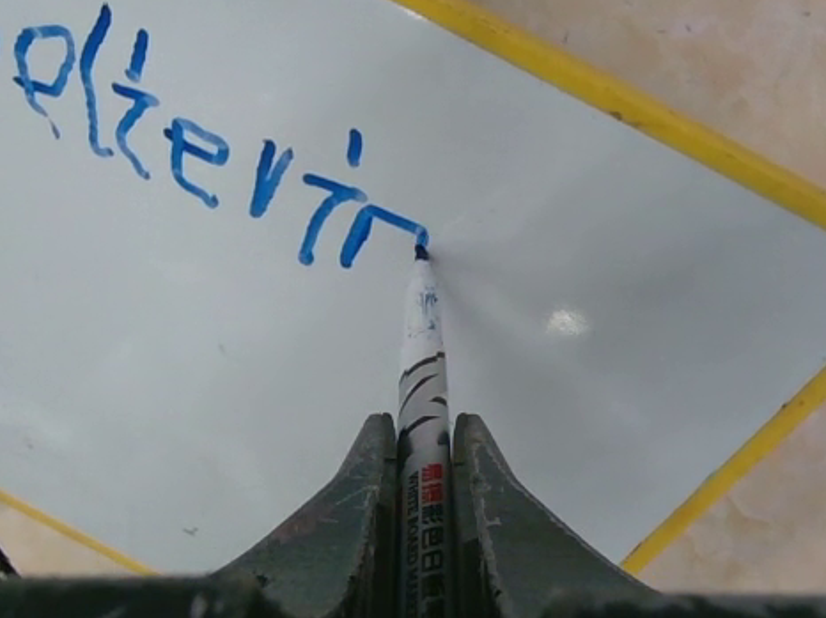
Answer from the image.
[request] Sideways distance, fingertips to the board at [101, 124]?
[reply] Left: 8.8 cm
